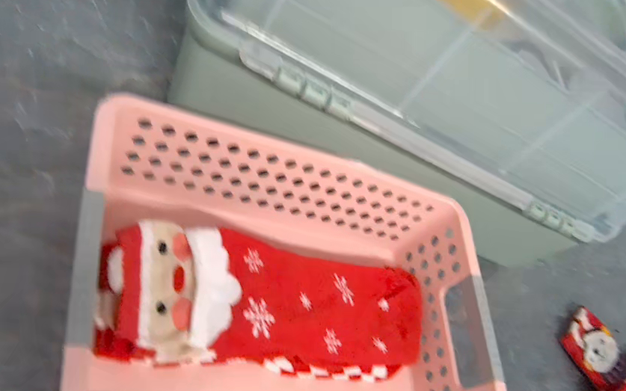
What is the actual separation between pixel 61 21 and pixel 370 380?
36.2 cm

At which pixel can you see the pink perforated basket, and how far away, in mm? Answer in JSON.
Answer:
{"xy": [265, 173], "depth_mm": 367}

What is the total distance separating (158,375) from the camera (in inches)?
12.14

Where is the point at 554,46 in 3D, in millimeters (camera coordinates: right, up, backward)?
(156, 86, -350)

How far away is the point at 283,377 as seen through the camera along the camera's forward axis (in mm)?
356

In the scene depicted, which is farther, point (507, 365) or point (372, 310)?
point (507, 365)

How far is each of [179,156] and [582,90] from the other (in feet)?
0.917

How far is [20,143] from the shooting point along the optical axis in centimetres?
34.2

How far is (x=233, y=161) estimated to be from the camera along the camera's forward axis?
0.347 meters

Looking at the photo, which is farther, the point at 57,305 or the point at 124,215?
the point at 124,215

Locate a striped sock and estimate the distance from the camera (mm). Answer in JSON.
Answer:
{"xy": [311, 371], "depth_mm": 355}

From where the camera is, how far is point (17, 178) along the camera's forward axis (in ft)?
1.079

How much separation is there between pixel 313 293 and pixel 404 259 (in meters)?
0.130

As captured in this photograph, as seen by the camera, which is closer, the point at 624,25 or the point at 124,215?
the point at 124,215

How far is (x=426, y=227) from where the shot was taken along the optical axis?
0.446 meters

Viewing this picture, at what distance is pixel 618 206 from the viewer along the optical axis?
45.8 cm

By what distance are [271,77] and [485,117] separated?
15.9cm

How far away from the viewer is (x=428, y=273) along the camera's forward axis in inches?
17.25

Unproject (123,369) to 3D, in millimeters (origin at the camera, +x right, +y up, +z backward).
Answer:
(-119, -103, -299)
